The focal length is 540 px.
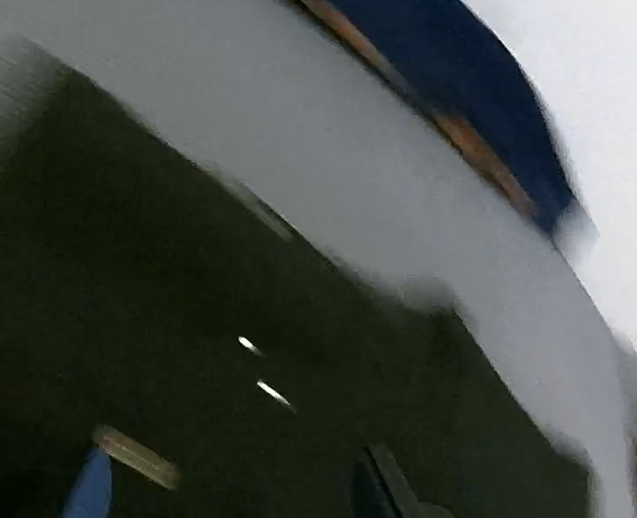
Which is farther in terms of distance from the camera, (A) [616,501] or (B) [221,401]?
(A) [616,501]

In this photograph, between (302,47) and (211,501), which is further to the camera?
(302,47)

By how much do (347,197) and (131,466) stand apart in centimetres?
25.2

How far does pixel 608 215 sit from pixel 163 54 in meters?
0.72

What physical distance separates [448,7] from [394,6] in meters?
0.07

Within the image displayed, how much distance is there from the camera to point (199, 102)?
0.31m

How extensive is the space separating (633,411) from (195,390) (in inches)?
38.69

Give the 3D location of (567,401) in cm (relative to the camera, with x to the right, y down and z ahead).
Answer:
(27.7, 14.5, 53.7)

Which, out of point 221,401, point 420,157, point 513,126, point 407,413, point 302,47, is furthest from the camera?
point 513,126

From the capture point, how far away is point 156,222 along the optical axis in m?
0.22

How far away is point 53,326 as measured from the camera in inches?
6.68

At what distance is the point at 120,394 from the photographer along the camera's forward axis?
17.6 centimetres

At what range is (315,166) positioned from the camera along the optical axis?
0.37 m

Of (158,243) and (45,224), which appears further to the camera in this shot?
(158,243)

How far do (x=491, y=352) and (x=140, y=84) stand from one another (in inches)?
13.22

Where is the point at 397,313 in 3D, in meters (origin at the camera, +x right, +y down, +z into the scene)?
(0.047, 0.032, 0.321)

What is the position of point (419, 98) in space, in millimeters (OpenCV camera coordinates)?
(110, -169, 552)

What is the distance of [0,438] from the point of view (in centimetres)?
14.0

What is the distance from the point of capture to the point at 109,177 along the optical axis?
216 millimetres

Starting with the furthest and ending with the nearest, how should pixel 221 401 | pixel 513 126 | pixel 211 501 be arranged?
pixel 513 126 → pixel 221 401 → pixel 211 501

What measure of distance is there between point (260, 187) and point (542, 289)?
1.453 feet

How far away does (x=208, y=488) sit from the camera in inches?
7.16

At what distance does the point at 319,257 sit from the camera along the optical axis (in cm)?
29.4
